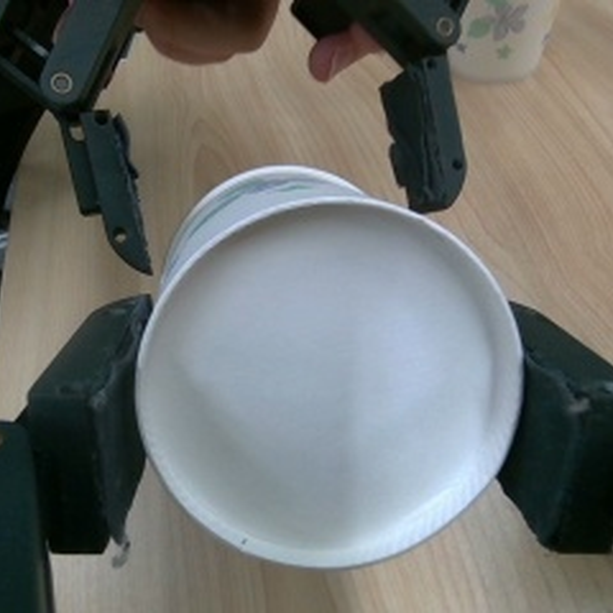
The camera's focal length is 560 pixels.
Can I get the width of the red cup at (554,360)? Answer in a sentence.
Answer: The camera can't see the red cup from here.
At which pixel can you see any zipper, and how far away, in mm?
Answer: I don't see any zipper in this image.
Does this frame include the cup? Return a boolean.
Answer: True
